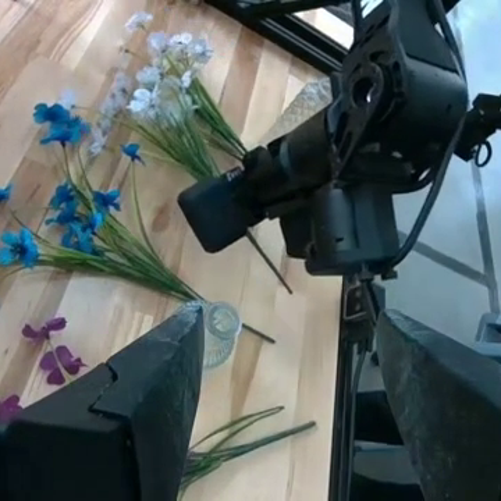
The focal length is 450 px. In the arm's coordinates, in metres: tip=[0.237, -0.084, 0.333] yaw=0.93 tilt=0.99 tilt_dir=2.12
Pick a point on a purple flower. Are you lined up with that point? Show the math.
Purple flower: at (66, 362)
Going straight down, the gripper lands at: (65, 463)
Error right in the picture: about -0.018 m
Error up in the picture: about 0.076 m
Picture right, in the arm's axes = (cos(yaw), sin(yaw)) = (cos(0.93), sin(0.93)) = (0.598, 0.802)
Picture up, in the arm's axes = (-sin(yaw), cos(yaw)) = (-0.802, 0.598)
Move = error right * picture right + error up * picture up = -0.018 * (0.598, 0.802) + 0.076 * (-0.802, 0.598) = (-0.072, 0.031) m
New position = tip + move = (0.237, -0.084) + (-0.072, 0.031) = (0.165, -0.053) m
Distance to move = sqrt((-0.072)^2 + 0.031^2) = 0.078 m
Lined up (within 0.02 m)? 0.078 >= 0.02, so no
